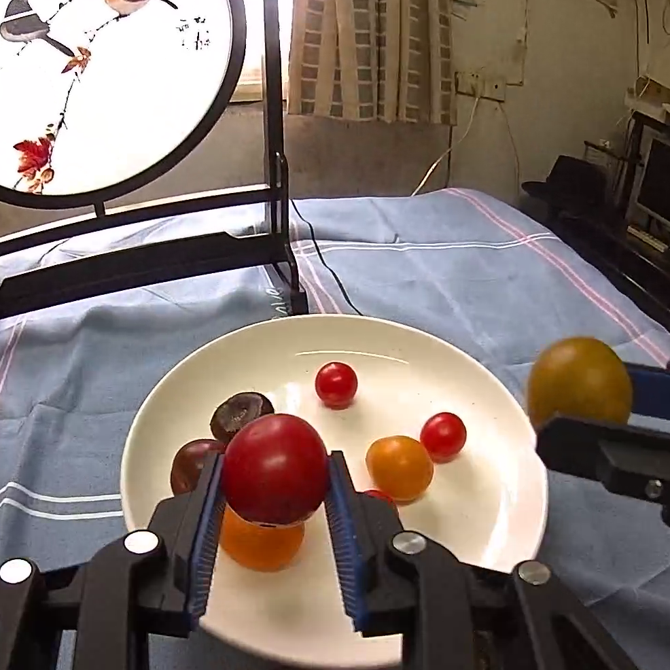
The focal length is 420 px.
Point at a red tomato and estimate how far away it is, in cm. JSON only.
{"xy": [273, 480], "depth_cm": 10.5}
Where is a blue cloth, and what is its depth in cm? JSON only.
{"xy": [20, 452], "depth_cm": 25.3}
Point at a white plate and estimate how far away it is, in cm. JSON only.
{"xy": [484, 504], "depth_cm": 22.4}
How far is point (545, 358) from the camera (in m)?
0.111
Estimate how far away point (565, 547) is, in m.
0.196
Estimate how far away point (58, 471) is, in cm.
25.8
